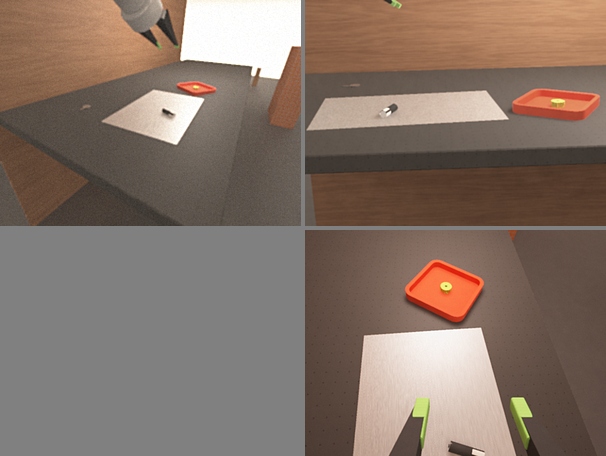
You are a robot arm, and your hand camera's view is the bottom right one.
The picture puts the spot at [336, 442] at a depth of 26.1 cm.
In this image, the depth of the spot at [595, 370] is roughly 111.2 cm.
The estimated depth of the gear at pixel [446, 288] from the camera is 41.9 cm.
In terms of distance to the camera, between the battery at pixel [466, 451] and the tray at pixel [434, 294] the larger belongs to the tray.
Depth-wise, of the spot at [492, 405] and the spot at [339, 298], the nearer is the spot at [492, 405].
